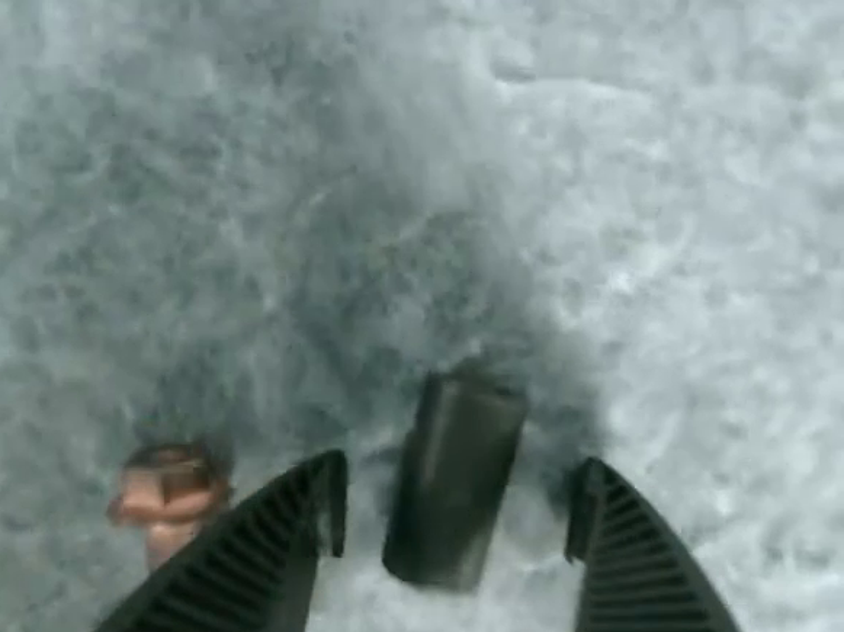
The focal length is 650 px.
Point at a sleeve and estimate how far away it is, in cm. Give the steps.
Pixel: (455, 501)
Edges: (399, 464), (502, 494)
Size in pixels = √((502 - 399)² + (494 - 464)²) = 107 px
Physical size ≈ 1.9 cm
Depth = focal length × physical size / size in pixels = 650 × 1.9 / 107 = 11.5 cm
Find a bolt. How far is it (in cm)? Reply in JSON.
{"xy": [166, 496], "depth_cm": 11.2}
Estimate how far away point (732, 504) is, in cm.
12.0
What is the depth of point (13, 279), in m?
0.12
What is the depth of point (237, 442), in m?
0.12
